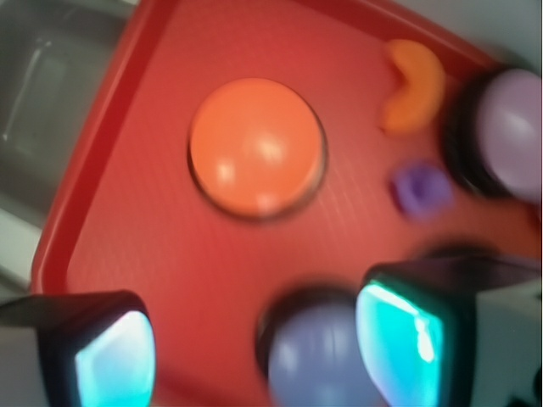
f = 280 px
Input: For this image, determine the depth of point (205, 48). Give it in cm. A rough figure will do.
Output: 19 centimetres
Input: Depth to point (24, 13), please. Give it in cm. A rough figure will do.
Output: 21 centimetres
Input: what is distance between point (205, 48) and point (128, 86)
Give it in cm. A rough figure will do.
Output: 6 centimetres
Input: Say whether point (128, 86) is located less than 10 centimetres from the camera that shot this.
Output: no
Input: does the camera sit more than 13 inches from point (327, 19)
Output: no
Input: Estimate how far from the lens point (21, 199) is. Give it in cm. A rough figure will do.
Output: 21 centimetres
